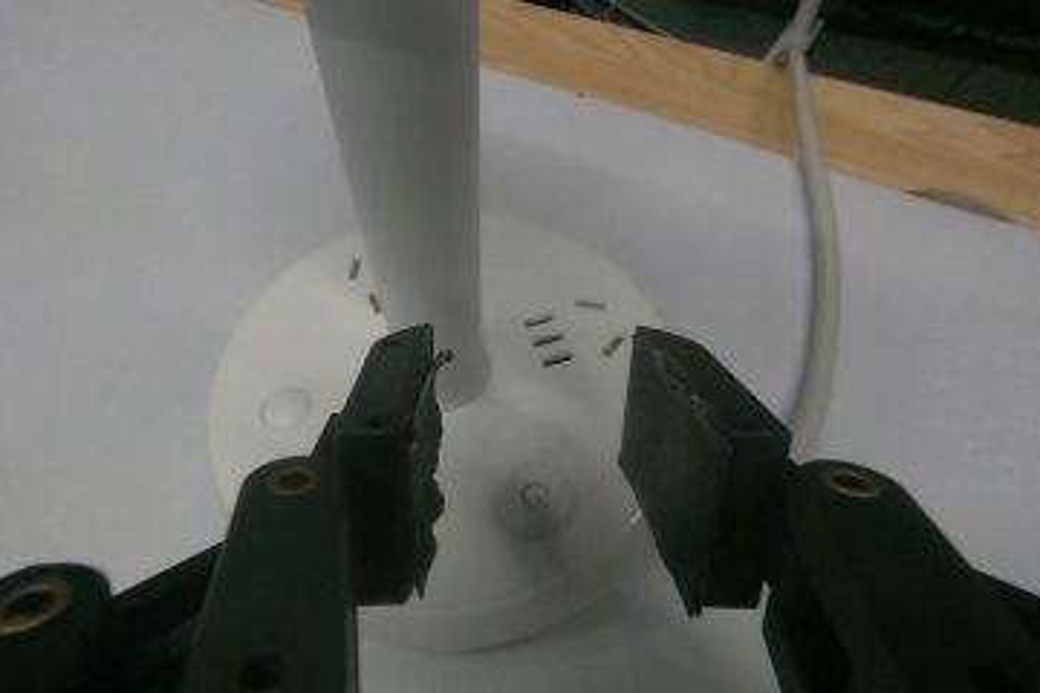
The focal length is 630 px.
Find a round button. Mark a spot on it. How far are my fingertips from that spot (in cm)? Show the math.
Where the fingertips would meet: at (519, 382), depth ~ 11.2 cm
Round button: at (533, 489), depth ~ 13.6 cm
Forward = object depth - fingertip depth = 13.6 - 11.2 = 2.4 cm
Right of the fingertips ~ 0.5 cm
Down from the fingertips ~ 2.4 cm
Total distance = sqrt(forward**2 + right**2 + down**2) = sqrt(2.4**2 + 0.5**2 + 2.4**2) = 3.4 cm
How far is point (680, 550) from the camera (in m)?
0.081
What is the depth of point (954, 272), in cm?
20.4
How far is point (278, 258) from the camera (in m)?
0.220
